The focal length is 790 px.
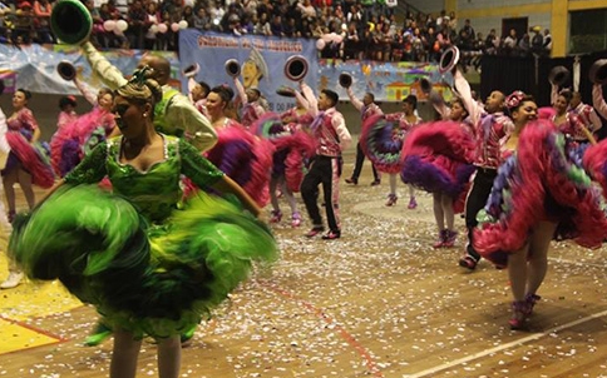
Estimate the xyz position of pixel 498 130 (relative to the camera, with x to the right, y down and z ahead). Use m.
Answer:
(1.78, -0.53, 7.22)

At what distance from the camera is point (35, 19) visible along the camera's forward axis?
1572 centimetres

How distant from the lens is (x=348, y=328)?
5.72 metres

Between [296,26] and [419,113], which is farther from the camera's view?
[419,113]

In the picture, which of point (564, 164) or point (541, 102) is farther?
point (541, 102)

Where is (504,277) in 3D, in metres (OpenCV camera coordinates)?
(1.94, 0.85, 7.59)

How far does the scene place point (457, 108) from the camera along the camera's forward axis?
346 inches

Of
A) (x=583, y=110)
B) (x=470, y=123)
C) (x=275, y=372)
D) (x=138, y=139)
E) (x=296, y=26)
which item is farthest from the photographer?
(x=296, y=26)

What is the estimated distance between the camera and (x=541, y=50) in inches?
980

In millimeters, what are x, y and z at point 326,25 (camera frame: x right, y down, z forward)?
(641, -4524, 21777)

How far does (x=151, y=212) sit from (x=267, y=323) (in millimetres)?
2458

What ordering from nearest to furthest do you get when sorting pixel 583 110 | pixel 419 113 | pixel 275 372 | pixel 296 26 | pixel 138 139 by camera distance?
pixel 138 139 < pixel 275 372 < pixel 583 110 < pixel 296 26 < pixel 419 113

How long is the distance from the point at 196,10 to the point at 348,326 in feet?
46.8

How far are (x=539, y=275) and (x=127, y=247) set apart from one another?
362 cm

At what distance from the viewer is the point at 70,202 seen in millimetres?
3169

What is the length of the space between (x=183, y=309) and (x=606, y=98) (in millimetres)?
20295

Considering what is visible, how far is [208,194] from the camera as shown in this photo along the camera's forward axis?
3.84 m

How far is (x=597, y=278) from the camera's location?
299 inches

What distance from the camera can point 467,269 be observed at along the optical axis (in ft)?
25.6

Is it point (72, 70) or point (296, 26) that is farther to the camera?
point (296, 26)

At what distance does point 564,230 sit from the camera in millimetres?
5762

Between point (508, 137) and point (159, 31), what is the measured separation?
12114mm

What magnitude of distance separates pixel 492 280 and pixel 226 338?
305 cm
